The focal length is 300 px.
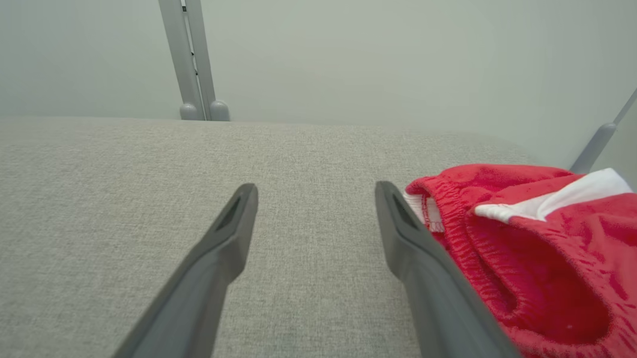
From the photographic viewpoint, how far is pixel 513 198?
0.573 ft

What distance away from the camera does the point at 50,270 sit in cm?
17.7

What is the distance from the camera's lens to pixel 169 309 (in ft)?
0.20

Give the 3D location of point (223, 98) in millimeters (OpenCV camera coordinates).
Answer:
(-212, -181, 650)

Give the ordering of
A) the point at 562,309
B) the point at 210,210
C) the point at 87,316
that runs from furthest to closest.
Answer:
the point at 210,210 > the point at 87,316 > the point at 562,309

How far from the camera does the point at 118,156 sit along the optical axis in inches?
10.80

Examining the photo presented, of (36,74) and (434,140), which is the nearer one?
(434,140)

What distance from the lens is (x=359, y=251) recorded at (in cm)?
20.9

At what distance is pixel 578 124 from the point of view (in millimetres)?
697

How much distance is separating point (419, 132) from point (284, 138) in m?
0.17

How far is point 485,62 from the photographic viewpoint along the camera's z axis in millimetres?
605

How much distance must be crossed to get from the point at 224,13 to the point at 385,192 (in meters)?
0.57

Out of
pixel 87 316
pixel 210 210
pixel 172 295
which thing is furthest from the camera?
pixel 210 210

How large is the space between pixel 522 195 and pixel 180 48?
0.61 metres

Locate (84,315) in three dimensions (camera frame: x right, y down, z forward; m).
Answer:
(-0.130, 0.077, 0.160)

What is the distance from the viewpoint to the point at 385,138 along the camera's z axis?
0.35m

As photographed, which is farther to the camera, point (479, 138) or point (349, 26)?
point (349, 26)

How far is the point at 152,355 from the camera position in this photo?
5.5cm

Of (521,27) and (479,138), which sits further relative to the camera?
(521,27)

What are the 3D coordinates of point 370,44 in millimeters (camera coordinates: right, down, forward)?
(104, -265, 580)

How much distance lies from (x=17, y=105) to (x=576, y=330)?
0.96 meters

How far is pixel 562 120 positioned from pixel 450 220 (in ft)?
2.39

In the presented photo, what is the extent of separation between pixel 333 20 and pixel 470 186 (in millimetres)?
478
